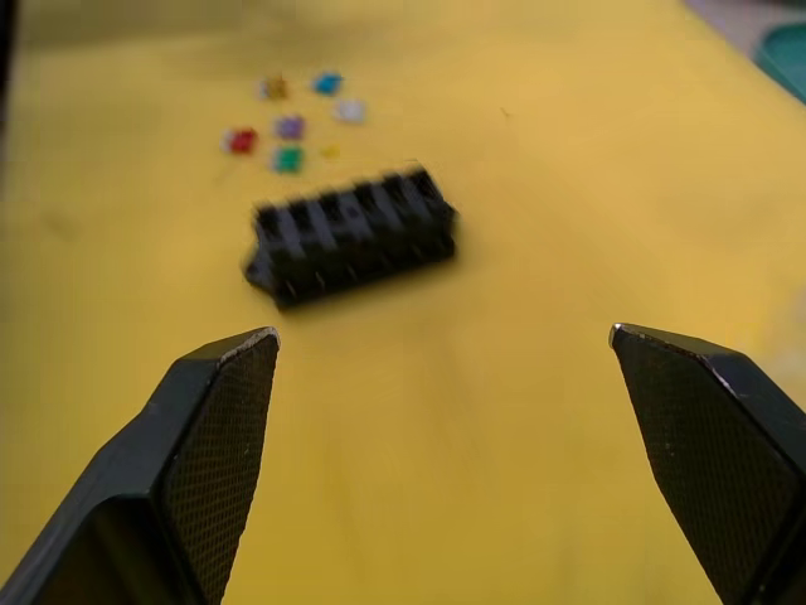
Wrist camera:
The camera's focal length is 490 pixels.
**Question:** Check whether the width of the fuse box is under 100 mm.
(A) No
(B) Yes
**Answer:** B

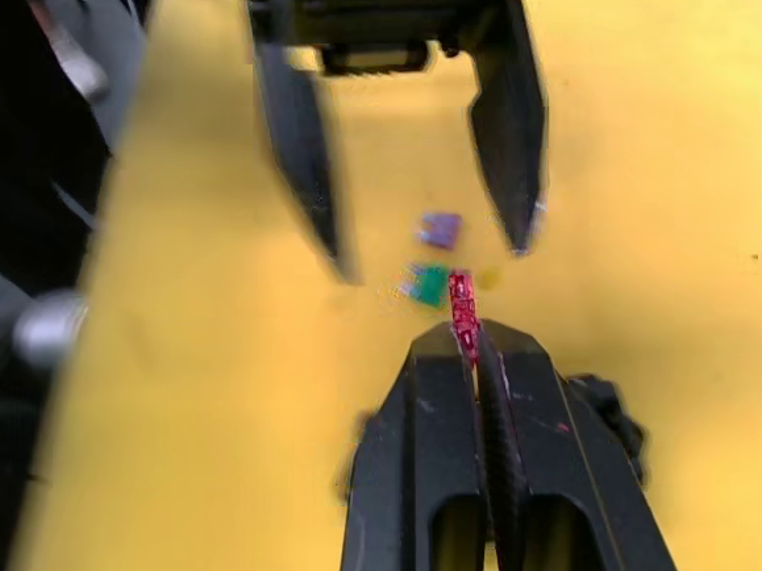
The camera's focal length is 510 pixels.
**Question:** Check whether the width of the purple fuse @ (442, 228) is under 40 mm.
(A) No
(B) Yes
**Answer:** B

